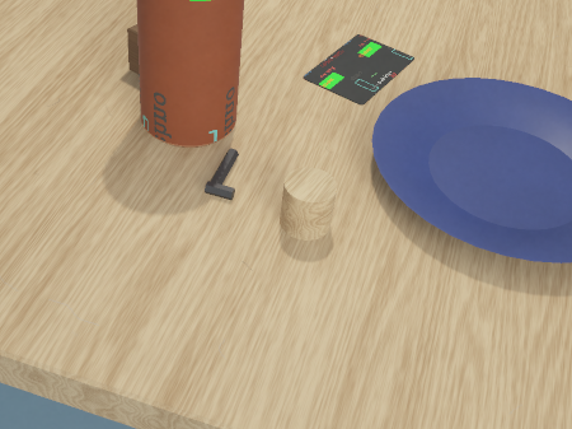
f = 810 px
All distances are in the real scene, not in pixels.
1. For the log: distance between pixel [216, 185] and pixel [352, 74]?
0.176 meters
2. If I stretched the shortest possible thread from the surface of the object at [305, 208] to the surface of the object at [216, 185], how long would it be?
0.033 meters
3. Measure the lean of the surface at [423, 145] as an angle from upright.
67 degrees
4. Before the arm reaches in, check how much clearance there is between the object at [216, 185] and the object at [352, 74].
0.108 meters
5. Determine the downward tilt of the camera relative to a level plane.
43 degrees
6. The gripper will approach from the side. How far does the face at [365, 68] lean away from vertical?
90 degrees
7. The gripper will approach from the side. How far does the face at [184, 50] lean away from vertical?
0 degrees
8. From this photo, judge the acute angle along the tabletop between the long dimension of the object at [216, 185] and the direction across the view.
73 degrees
